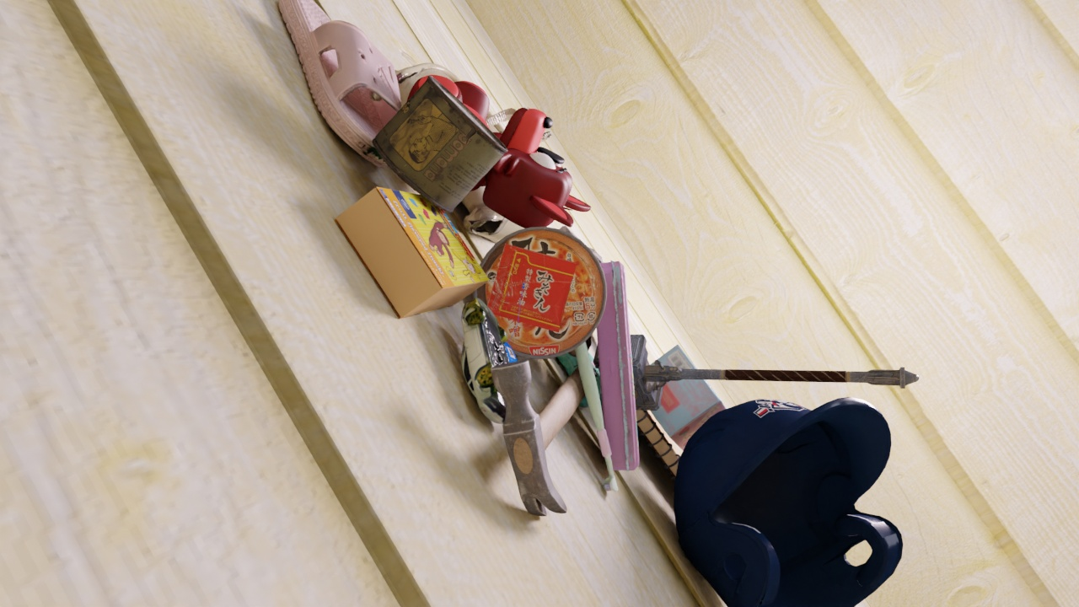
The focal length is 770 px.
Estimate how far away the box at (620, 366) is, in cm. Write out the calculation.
Edges: (608, 262), (622, 471)
Physical span ≈ 21.7 cm
Span in pixels = √((622 - 608)² + (471 - 262)²) = 209 px
Distance from the camera = focal length · physical span / span in pixels = 770 · 21.7 / 209 = 79.9 cm
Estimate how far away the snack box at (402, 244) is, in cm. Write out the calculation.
Edges: (373, 189), (450, 306)
Physical span ≈ 11.2 cm
Span in pixels = √((450 - 373)² + (306 - 189)²) = 140 px
Distance from the camera = focal length · physical span / span in pixels = 770 · 11.2 / 140 = 61.6 cm
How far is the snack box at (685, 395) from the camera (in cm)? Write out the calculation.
Edges: (654, 361), (702, 425)
Physical span ≈ 10.1 cm
Span in pixels = √((702 - 654)² + (425 - 361)²) = 80 px
Distance from the camera = focal length · physical span / span in pixels = 770 · 10.1 / 80 = 97.2 cm
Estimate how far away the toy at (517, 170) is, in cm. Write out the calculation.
Edges: (437, 75), (539, 227)
Physical span ≈ 18.5 cm
Span in pixels = √((539 - 437)² + (227 - 75)²) = 183 px
Distance from the camera = focal length · physical span / span in pixels = 770 · 18.5 / 183 = 77.8 cm
